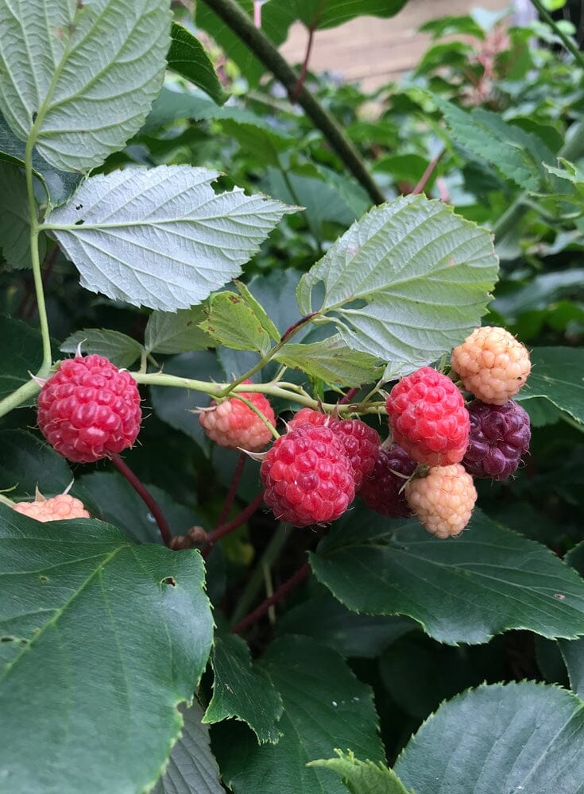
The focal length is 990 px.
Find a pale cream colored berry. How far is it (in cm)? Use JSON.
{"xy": [492, 364], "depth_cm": 18.3}
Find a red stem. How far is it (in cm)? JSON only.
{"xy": [144, 497], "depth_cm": 20.1}
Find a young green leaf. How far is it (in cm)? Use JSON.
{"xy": [161, 235], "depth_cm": 18.8}
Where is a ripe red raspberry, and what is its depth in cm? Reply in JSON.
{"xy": [89, 409], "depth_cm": 16.8}
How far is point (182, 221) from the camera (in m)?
0.188
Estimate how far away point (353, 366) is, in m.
0.184
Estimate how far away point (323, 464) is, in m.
0.174
